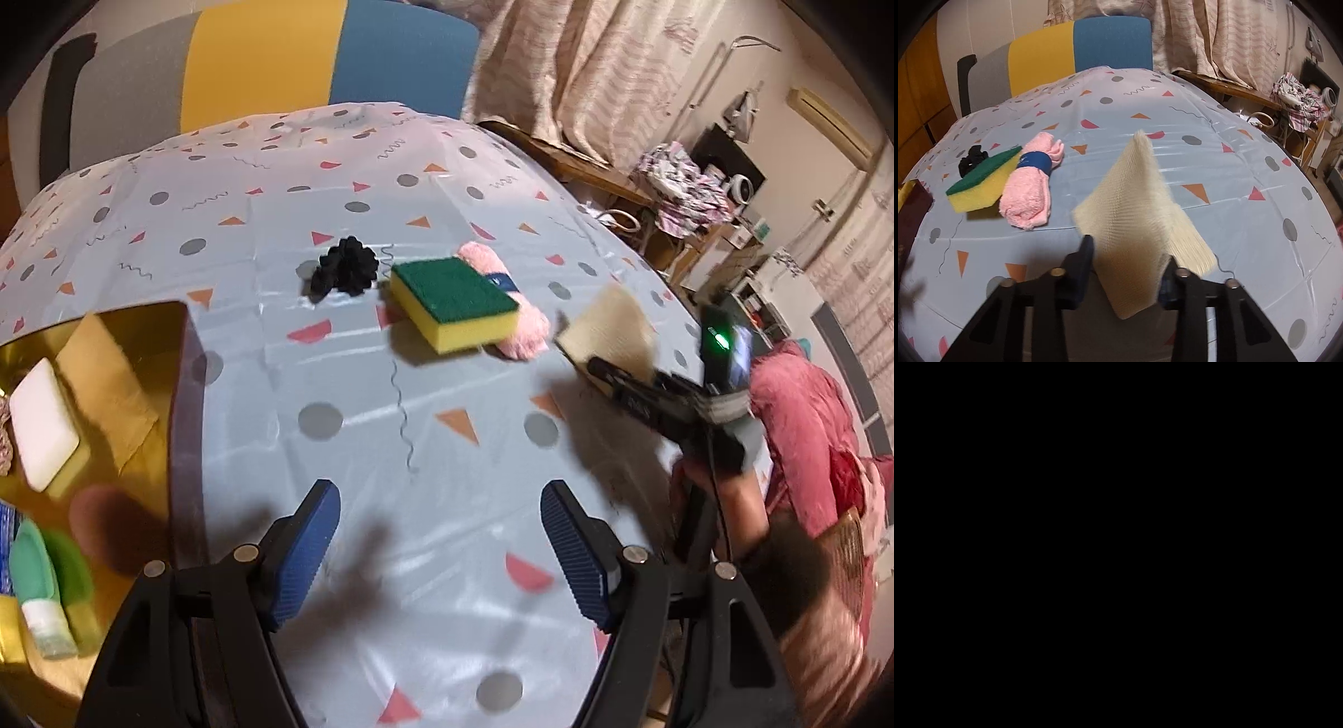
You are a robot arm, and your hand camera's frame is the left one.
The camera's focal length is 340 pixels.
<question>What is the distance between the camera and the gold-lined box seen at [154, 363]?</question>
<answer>19.1 cm</answer>
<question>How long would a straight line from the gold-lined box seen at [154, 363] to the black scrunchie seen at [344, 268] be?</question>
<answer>17.6 cm</answer>
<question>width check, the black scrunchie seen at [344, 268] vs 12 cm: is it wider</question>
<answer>no</answer>
